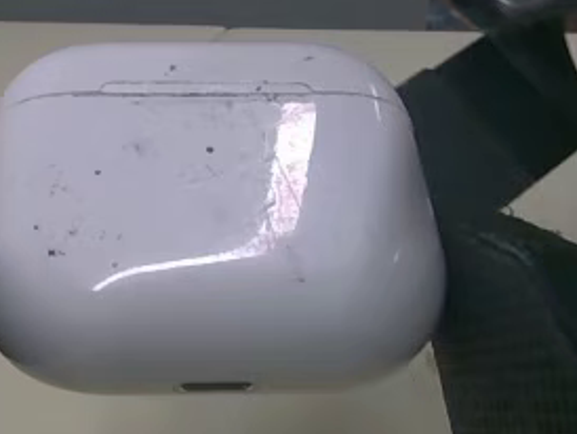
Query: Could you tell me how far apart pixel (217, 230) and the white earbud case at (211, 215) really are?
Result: ~0.002 m.
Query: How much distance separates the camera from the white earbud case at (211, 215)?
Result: ~0.083 m.
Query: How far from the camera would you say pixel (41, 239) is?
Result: ~0.081 m.
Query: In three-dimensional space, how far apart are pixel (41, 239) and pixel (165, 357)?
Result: ~0.017 m.
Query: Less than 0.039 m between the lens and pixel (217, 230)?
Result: No.
